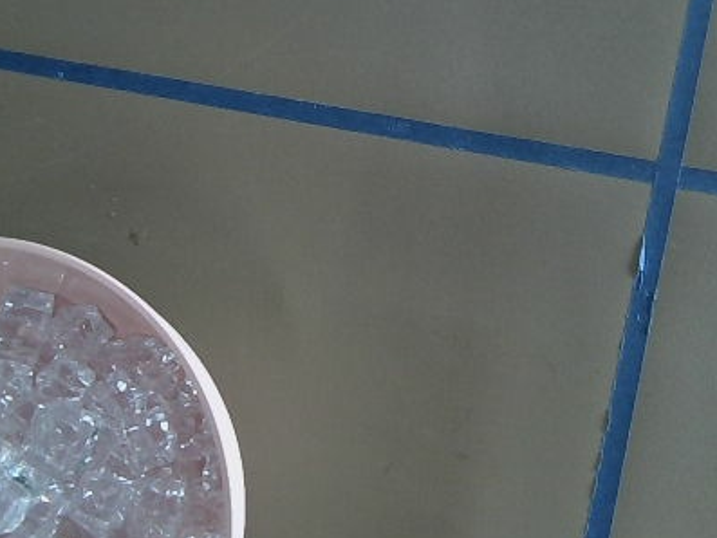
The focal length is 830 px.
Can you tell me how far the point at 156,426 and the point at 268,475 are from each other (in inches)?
2.36

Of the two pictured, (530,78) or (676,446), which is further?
(530,78)

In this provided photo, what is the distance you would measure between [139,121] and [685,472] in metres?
0.30

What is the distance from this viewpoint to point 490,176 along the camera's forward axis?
37.8 centimetres

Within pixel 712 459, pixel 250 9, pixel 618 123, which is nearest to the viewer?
pixel 712 459

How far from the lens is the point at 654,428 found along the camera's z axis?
354 millimetres

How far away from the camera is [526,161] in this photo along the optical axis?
37.6 cm

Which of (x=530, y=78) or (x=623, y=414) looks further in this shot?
(x=530, y=78)

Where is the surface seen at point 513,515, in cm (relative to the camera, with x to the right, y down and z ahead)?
(6.8, 10.7, 35.9)

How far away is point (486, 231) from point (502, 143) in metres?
0.04

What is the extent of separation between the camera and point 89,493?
0.34 m

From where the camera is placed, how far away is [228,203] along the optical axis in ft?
1.30

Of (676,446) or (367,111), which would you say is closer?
(676,446)

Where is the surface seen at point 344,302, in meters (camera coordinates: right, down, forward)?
(-0.007, 0.015, 0.382)

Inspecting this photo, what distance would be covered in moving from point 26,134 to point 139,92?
0.199 feet

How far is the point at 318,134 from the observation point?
39.3 centimetres

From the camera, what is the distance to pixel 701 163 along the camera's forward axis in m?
0.36

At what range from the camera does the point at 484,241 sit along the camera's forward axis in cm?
37.5

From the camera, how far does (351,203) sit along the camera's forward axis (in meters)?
0.39

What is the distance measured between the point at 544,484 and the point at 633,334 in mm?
76

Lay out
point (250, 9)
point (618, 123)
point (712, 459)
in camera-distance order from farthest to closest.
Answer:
point (250, 9), point (618, 123), point (712, 459)

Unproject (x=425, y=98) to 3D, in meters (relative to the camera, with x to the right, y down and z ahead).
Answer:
(0.031, -0.079, 0.387)

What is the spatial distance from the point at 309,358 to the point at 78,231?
5.05 inches
